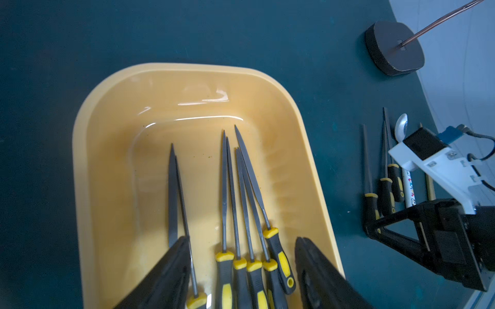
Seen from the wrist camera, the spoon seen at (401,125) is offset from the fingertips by 299 millimeters right.
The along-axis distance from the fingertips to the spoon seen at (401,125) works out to 254 millimeters.
